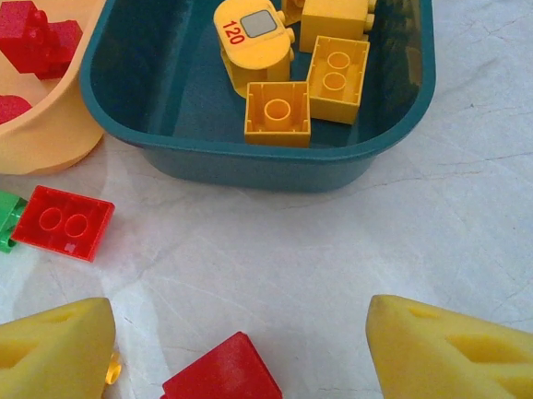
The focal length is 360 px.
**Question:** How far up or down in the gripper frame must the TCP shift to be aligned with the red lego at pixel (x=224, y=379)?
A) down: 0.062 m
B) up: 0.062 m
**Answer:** A) down: 0.062 m

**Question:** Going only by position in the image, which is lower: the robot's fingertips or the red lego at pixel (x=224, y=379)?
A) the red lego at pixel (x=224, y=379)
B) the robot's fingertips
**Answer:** A) the red lego at pixel (x=224, y=379)

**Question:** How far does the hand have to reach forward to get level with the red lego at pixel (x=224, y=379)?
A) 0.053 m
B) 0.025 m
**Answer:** B) 0.025 m

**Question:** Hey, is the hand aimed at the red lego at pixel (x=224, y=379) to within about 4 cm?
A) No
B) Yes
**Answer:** A) No

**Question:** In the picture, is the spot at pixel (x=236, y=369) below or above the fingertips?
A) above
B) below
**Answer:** B) below

